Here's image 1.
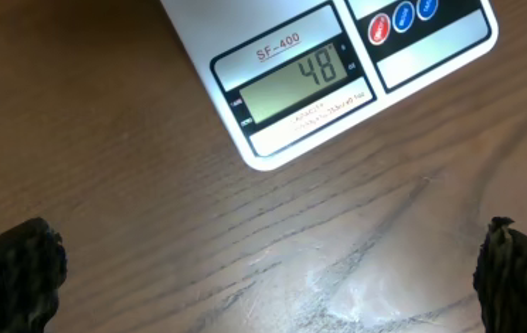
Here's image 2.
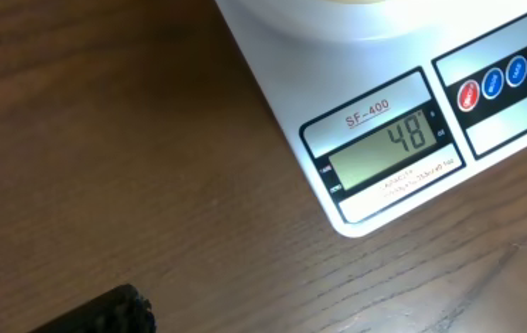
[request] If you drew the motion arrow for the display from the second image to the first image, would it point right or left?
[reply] Left.
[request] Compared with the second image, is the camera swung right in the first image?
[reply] Yes.
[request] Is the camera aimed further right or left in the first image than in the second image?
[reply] Right.
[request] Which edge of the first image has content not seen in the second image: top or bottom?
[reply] Bottom.
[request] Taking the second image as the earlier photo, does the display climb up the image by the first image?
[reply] Yes.
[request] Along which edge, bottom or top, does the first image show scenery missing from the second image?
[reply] Bottom.
